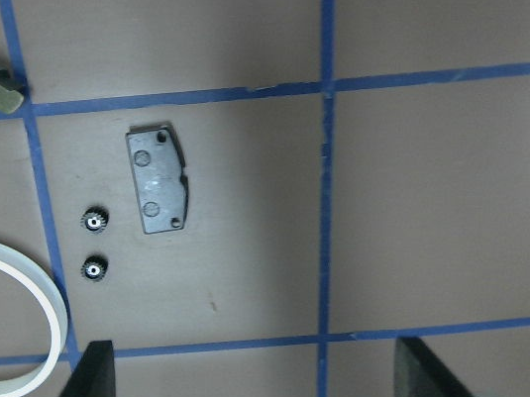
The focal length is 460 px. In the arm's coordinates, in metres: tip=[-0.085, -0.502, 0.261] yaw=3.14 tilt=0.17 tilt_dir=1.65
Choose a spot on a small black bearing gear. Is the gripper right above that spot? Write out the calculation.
Small black bearing gear: pixel (95, 267)
Going straight down, the gripper lands at: (225, 164)
Gap right in the picture ~ -0.124 m
Gap up in the picture ~ -0.097 m
Picture right, in the arm's axes = (cos(yaw), sin(yaw)) = (cos(3.14), sin(3.14)) = (-1.000, 0.002)
Picture up, in the arm's axes = (-sin(yaw), cos(yaw)) = (-0.002, -1.000)
Move = gap right * picture right + gap up * picture up = -0.124 * (-1.000, 0.002) + (-0.097) * (-0.002, -1.000) = (0.124, 0.097) m
Goal = tip + move = (-0.085, -0.502) + (0.124, 0.097) = (0.039, -0.405) m
Distance to move = sqrt(0.124**2 + 0.097**2) = 0.157 m
Lined up (within 0.02 m)? 0.157 >= 0.02, so no
